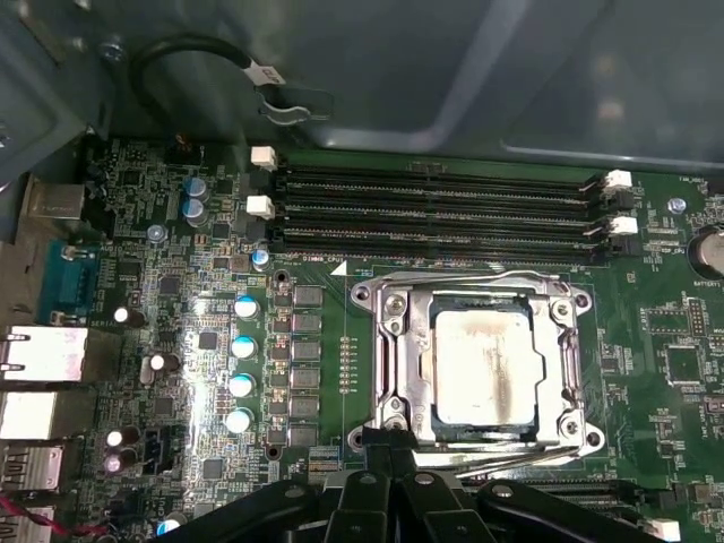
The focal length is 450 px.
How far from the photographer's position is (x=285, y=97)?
0.167 metres

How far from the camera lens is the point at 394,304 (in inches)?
7.03

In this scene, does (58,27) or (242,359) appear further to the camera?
(242,359)

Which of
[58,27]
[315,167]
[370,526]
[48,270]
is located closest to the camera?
[370,526]

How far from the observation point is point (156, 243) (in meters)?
0.179

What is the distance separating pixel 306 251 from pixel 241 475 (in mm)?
88

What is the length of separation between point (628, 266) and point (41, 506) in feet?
0.797

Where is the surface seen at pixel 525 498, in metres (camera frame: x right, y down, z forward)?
(0.039, 0.052, 0.104)

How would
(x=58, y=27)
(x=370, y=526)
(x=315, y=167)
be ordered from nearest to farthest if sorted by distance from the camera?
(x=370, y=526), (x=58, y=27), (x=315, y=167)

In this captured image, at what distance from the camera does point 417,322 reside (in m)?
0.177

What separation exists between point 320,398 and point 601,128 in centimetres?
15.6

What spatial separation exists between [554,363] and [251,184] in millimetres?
139

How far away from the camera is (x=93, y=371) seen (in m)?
0.147

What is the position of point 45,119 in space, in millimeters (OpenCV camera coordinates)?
(-86, -44, 122)

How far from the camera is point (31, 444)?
5.71 inches

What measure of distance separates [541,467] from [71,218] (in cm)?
19.7

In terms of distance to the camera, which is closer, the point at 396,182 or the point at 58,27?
the point at 58,27

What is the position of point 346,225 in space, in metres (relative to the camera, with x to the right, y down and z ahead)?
(-0.006, -0.022, 0.186)

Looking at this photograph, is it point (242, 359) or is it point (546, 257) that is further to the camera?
point (546, 257)

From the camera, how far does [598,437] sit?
181 millimetres

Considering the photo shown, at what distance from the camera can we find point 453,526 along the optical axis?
89 mm

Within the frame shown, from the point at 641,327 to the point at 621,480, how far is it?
0.211ft

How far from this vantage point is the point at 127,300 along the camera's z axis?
17.3 cm
